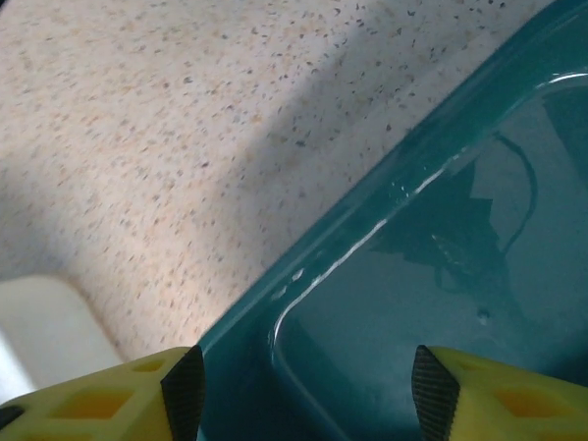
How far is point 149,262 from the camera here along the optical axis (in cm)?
24.1

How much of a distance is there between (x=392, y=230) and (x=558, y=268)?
72mm

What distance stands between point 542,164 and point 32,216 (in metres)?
0.308

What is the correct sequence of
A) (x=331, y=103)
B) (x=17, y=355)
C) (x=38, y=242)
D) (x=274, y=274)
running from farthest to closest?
1. (x=38, y=242)
2. (x=17, y=355)
3. (x=331, y=103)
4. (x=274, y=274)

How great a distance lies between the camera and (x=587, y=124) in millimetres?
150

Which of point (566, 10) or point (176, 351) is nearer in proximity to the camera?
point (176, 351)

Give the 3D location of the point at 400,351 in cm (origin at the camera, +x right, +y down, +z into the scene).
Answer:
(5.4, 6.6, 19.3)

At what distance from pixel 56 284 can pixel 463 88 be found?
272 mm

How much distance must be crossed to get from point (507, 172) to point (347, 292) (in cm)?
9.3

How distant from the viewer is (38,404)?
2.55 inches

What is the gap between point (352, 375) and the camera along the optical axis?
0.204m

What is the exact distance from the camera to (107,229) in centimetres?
24.8

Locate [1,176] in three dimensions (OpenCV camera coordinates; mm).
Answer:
(-206, -31, 273)

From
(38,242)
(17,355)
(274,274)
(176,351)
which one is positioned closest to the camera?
(176,351)

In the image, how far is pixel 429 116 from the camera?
16.8 cm

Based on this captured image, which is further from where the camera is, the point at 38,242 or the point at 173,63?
the point at 38,242

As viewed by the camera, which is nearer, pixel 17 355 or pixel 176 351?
pixel 176 351

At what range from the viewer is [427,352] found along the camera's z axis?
0.083 metres

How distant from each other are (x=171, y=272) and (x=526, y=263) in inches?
7.56

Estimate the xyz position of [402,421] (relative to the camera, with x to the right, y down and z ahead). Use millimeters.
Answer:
(58, 106, 200)

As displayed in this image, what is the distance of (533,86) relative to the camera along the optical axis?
0.501 ft

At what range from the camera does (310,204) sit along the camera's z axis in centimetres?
19.8

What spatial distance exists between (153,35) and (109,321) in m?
0.185
